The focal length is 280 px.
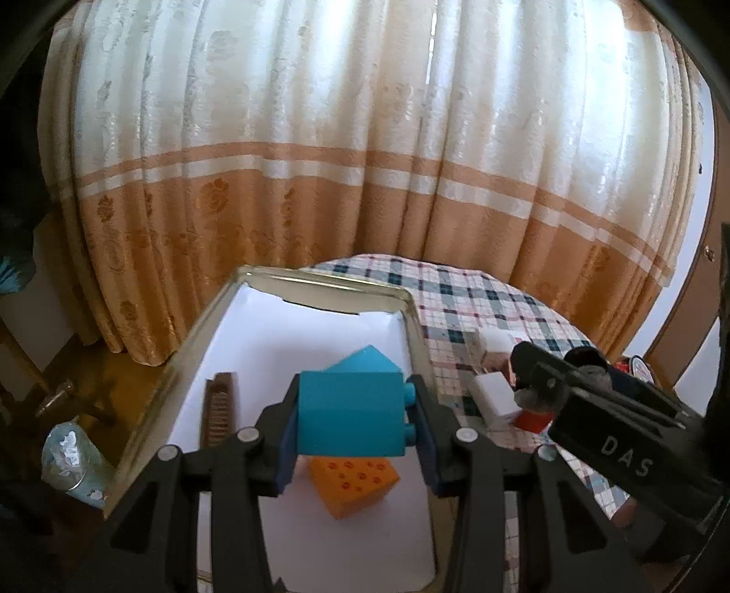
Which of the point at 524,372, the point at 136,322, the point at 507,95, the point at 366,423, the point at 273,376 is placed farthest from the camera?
the point at 136,322

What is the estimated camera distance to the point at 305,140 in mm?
460

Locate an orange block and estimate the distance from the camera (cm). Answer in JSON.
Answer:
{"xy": [354, 484], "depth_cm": 13.3}

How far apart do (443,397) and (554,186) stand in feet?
1.54

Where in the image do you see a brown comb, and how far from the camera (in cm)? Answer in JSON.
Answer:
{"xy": [220, 408], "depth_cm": 17.9}

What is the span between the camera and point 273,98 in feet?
1.16

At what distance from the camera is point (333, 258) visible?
55.3 cm

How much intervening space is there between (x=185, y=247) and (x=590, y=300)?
110.3 centimetres

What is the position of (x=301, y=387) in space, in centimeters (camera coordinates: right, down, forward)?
(-2.0, 2.7, 9.6)

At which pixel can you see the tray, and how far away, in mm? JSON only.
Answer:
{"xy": [413, 329], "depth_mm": 272}

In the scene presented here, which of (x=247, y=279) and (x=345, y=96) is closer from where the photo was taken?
(x=247, y=279)

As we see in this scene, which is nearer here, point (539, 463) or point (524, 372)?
point (539, 463)

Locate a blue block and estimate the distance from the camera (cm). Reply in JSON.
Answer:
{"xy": [349, 420], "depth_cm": 9.0}

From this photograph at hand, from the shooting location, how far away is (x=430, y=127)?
385mm

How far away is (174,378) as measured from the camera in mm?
171

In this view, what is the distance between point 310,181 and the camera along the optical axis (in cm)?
51.3

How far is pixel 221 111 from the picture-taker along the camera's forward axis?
40.2 centimetres

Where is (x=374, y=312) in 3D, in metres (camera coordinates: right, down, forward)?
(0.020, 0.000, 0.323)

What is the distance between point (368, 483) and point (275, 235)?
18.24 inches

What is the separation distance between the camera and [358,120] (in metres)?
0.39

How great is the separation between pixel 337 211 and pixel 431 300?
9.66 inches
